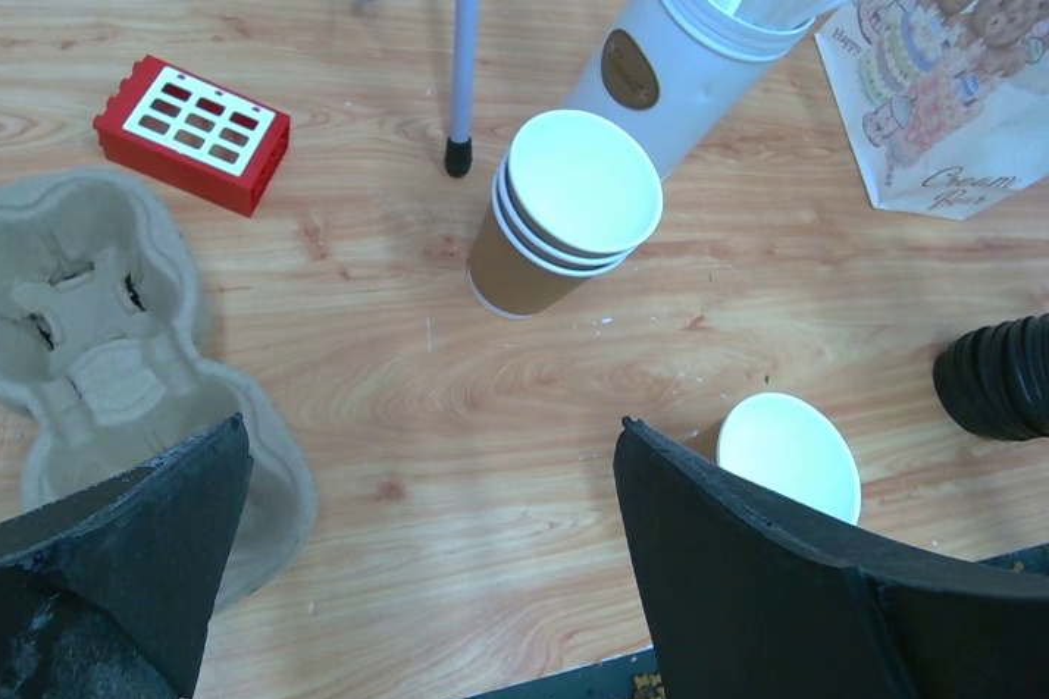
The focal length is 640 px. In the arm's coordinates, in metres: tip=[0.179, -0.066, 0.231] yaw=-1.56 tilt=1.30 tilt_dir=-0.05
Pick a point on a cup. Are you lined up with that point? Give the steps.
Cup: at (575, 209)
Going straight down, the gripper lands at: (334, 544)
Gap right in the image ≈ 0.100 m
Gap up in the image ≈ 0.157 m
Image right, in the arm's axes = (cos(yaw), sin(yaw)) = (cos(-1.56), sin(-1.56)) = (0.011, -1.000)
Image up, in the arm's axes = (-sin(yaw), cos(yaw)) = (1.000, 0.011)
Move = gap right * image right + gap up * image up = 0.100 * (0.011, -1.000) + 0.157 * (1.000, 0.011) = (0.158, -0.098) m
Goal = tip + move = (0.179, -0.066) + (0.158, -0.098) = (0.337, -0.164) m
Length of the move = sqrt(0.158^2 + (-0.098)^2) = 0.186 m
Lined up (within 0.02 m)? 0.186 >= 0.02, so no
